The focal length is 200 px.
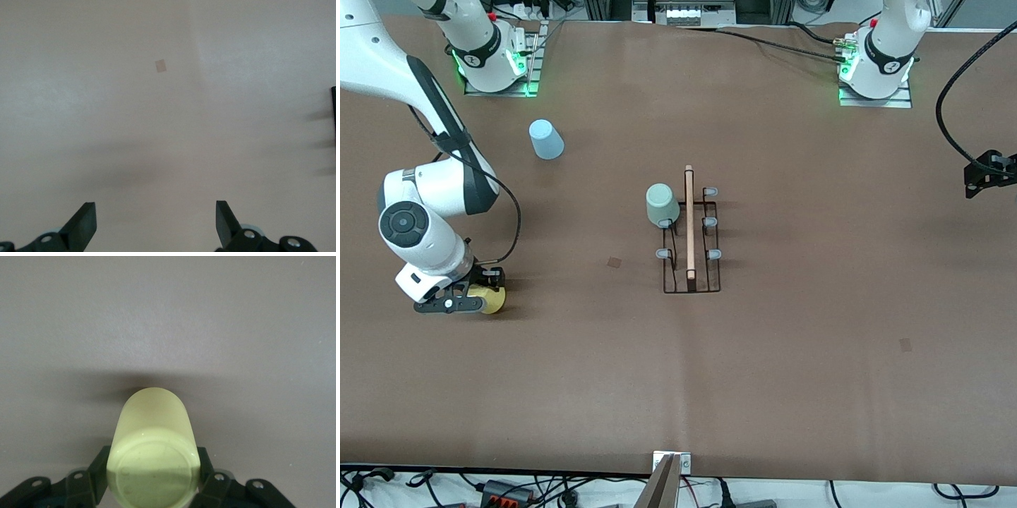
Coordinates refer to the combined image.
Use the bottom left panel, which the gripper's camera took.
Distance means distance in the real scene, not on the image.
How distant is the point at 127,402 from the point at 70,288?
0.119 meters

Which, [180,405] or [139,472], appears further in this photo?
[180,405]

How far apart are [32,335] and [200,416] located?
18.2 centimetres

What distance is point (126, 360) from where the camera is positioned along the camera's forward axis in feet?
0.654

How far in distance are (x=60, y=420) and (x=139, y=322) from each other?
12.5cm

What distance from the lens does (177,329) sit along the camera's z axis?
20.1cm

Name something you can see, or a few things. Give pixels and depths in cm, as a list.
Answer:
- yellow plastic tumbler [151, 459]: 11.9 cm

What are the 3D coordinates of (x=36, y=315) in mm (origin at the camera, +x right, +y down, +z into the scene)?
(-123, -63, 187)

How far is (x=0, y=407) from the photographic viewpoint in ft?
0.630

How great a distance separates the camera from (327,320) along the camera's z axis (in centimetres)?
21.6

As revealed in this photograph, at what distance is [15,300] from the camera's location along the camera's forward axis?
0.606 feet

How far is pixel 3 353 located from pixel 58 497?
0.156 meters

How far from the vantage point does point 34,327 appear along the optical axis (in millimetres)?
188

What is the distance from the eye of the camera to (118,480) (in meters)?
0.121

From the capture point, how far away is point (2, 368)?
18.9 centimetres

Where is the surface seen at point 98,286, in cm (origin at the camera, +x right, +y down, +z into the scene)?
(-6.7, -9.1, 19.0)

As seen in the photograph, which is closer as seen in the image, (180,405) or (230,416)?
(180,405)

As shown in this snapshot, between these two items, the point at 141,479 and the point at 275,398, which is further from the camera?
the point at 275,398
